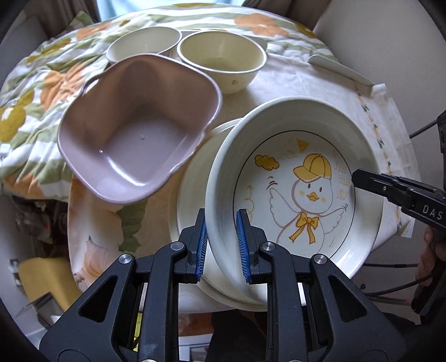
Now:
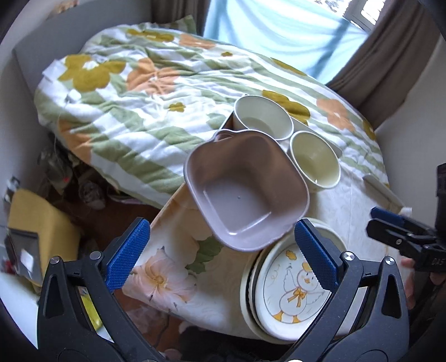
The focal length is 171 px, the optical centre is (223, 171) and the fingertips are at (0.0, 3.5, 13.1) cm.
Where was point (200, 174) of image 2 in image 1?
[92, 139]
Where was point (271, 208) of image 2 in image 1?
[187, 130]
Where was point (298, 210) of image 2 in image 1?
[211, 111]
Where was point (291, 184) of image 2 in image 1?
[195, 88]
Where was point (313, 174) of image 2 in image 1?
[230, 70]
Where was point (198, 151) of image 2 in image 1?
[71, 116]
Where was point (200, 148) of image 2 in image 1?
[70, 111]
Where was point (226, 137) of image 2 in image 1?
[95, 83]
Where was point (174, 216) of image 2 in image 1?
[85, 197]
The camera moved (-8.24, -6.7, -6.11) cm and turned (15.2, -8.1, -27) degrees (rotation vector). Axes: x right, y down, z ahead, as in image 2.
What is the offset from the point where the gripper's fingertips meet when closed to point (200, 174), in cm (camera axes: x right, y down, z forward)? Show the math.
Match in image 1: (92, 139)
Lens distortion: too large to triangulate
Depth ≈ 26.6 cm
Right of the camera = (x - centre x) × depth / focal length = (200 - 223) × 26.6 / 171 = -3.6 cm
Down from the camera = (y - centre y) × depth / focal length = (174 - 171) × 26.6 / 171 = 0.5 cm
Offset = (right, down, depth) - fingertips = (-3.6, 0.5, 26.6) - (0.0, 3.5, 13.1) = (-3.6, -3.0, 13.5) cm
If I closed now, would that point be between the fingertips? no
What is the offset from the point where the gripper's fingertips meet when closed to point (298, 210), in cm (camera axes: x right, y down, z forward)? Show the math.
Match in image 1: (211, 111)
Lens distortion: too large to triangulate
Depth ≈ 23.6 cm
Right of the camera ≈ 11.4 cm
Down from the camera ≈ 6.0 cm
Offset = (right, down, depth) - fingertips = (11.4, 6.0, 23.6) - (0.0, 3.5, 13.1) = (11.4, 2.5, 10.5) cm
If I closed now, would that point be between the fingertips? no
